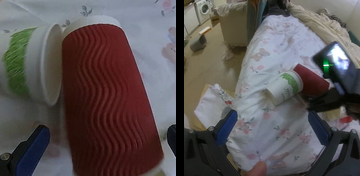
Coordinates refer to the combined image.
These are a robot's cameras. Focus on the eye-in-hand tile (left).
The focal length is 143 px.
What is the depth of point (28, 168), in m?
0.069
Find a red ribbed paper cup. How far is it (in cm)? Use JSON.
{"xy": [107, 103], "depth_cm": 9.1}
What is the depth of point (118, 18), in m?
0.165
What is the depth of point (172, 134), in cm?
9.9
